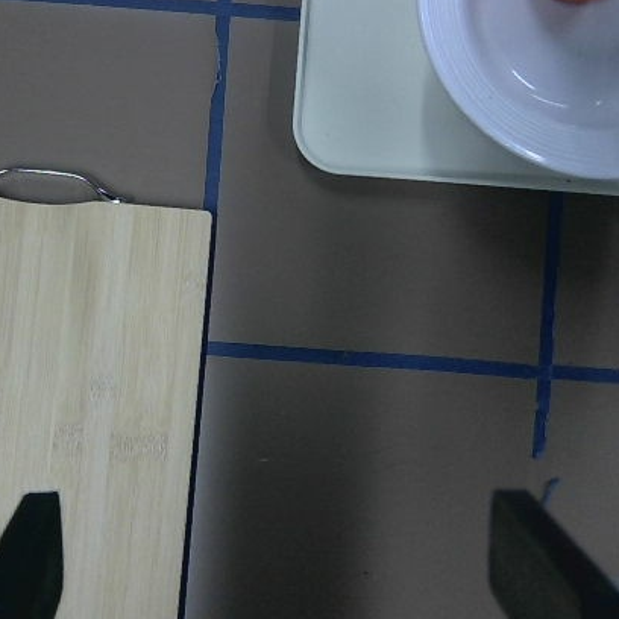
**Question:** how much do we shift the wrist sideways to center the fingers on the white round plate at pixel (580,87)
**Answer:** right 8.6 inches

**Question:** Along the approach direction, how far is the white round plate past the fingertips?
**Answer:** 11.7 inches

**Question:** Looking through the wrist camera, do I go up or down to face the white round plate head-on?
**Answer:** up

